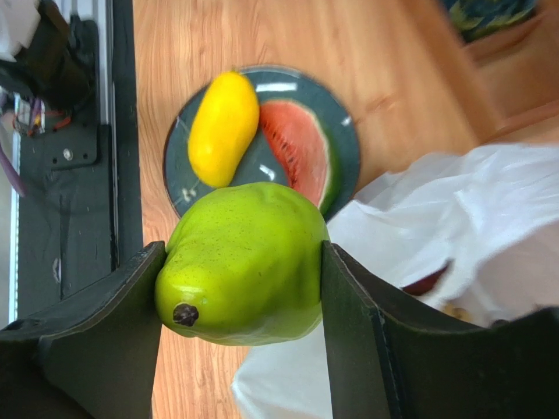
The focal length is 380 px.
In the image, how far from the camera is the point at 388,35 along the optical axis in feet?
1.466

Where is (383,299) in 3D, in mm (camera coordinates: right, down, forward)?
(24, 21, 91)

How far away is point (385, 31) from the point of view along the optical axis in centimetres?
44.8

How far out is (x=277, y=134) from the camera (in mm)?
403

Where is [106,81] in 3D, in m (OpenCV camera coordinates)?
(-0.220, -0.164, 0.456)

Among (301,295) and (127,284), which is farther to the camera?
(301,295)

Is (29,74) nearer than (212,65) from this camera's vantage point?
Yes

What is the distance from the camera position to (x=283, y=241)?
0.131 metres

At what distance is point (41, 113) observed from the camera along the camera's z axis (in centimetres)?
43.9

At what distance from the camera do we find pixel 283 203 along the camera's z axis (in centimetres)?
14.4

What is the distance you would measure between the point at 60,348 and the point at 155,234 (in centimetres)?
37.2

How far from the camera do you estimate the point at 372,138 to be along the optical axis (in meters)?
0.427

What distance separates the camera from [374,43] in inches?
17.56

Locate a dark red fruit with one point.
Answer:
(425,281)

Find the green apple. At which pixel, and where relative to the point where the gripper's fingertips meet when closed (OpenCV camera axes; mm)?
(245, 262), offset (5, 0, -29)

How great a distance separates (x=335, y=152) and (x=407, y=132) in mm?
97

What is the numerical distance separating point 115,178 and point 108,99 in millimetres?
103

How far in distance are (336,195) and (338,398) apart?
0.929 feet

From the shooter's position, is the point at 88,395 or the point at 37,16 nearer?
the point at 88,395
